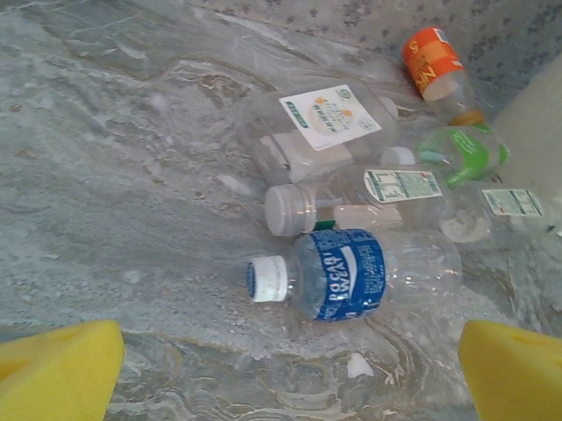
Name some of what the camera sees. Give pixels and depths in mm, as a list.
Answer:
- small white scrap (359,365): 261 mm

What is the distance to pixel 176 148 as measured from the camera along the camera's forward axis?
0.997 feet

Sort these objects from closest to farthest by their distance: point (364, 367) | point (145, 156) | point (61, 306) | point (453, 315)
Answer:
1. point (61, 306)
2. point (364, 367)
3. point (145, 156)
4. point (453, 315)

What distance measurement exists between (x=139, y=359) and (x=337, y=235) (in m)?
0.153

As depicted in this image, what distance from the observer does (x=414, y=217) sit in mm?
287

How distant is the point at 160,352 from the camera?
22.2 cm

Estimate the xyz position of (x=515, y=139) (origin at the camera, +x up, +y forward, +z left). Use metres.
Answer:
(0.088, 0.421, -0.285)

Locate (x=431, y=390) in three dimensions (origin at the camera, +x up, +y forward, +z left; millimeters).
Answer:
(-142, 269, -115)

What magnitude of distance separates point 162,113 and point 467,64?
51.8 centimetres

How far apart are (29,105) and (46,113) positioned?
0.014 m

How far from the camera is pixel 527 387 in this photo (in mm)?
69

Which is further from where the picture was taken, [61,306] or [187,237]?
[187,237]

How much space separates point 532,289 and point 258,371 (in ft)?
1.012

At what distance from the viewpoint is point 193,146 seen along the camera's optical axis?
0.312 m

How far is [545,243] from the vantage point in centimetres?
40.7

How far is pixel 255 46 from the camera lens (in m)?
0.414

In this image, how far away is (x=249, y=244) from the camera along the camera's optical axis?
0.923 ft

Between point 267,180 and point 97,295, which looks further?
point 267,180
